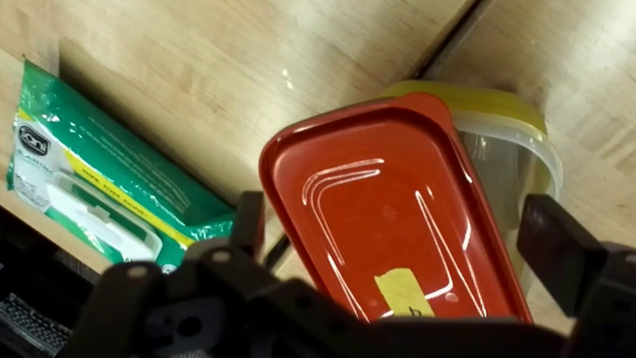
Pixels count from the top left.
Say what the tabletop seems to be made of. The tabletop seems to be made of light-coloured wood.
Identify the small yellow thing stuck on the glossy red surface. A piece of yellow tape or paper label
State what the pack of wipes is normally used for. Wiping and cleaning
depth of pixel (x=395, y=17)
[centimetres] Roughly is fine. Looks like 27 cm.
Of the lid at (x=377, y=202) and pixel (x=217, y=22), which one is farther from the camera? Pixel (x=217, y=22).
